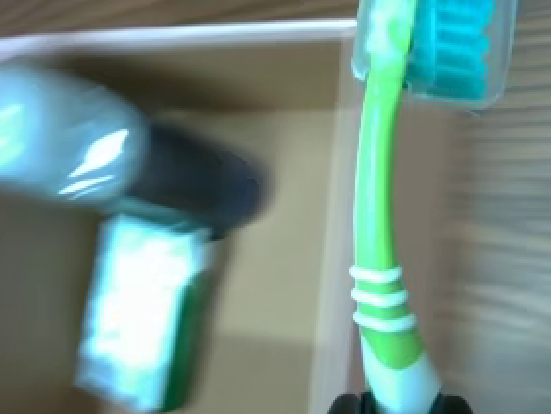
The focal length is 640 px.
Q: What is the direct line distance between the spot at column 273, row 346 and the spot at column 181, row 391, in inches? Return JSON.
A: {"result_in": 2.0}
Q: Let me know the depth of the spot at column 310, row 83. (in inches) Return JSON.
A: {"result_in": 10.9}
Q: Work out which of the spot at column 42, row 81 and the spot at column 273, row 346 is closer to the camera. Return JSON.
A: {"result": "spot at column 42, row 81"}
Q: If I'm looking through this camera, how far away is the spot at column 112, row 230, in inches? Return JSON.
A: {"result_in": 13.3}
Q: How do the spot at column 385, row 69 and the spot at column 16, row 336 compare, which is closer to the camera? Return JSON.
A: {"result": "spot at column 385, row 69"}
